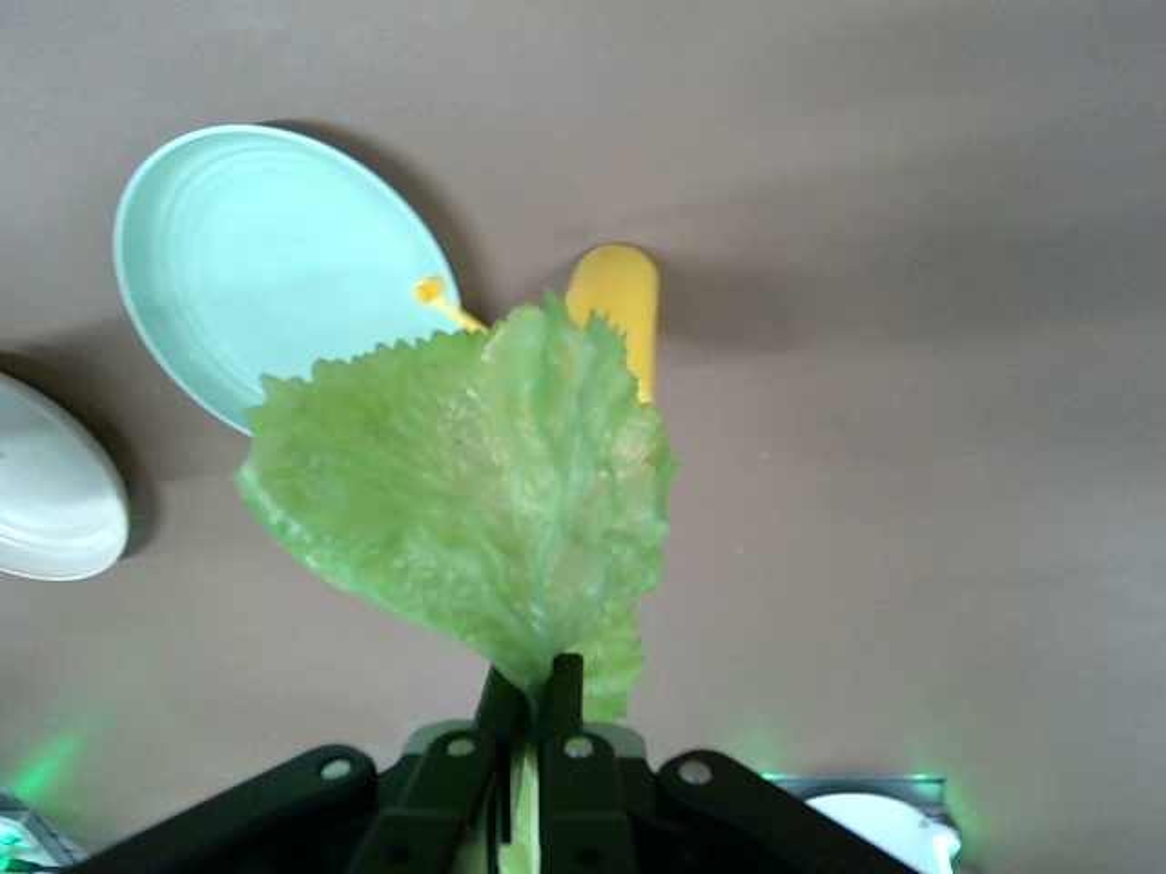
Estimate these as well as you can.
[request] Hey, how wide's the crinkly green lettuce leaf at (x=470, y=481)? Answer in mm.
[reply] Around 88 mm, I'd say.
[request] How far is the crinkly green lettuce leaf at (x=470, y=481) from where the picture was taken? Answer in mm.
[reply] 143 mm or so.
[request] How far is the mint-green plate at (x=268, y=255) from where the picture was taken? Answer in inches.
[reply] It's 15.8 in away.
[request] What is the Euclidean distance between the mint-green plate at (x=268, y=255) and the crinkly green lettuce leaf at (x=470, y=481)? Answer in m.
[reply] They're about 0.324 m apart.
